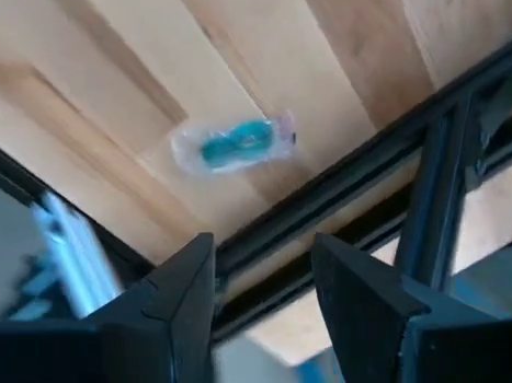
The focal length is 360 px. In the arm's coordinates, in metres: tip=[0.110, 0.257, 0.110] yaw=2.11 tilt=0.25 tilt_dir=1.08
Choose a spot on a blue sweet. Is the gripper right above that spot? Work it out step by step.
Blue sweet: at (234, 144)
Going straight down, the gripper lands at: (227, 107)
Error right in the picture ≈ 0.004 m
Error up in the picture ≈ -0.023 m
Picture right, in the arm's axes = (cos(yaw), sin(yaw)) = (cos(2.11), sin(2.11)) = (-0.513, 0.858)
Picture up, in the arm's axes = (-sin(yaw), cos(yaw)) = (-0.858, -0.513)
Move = error right × picture right + error up × picture up = 0.004 × (-0.513, 0.858) + (-0.023) × (-0.858, -0.513) = (0.018, 0.015) m
Goal = tip + move = (0.110, 0.257) + (0.018, 0.015) = (0.128, 0.272) m
Distance to move = √(0.018² + 0.015²) = 0.023 m
Lined up (within 0.02 m)? 0.023 ≥ 0.02, so no
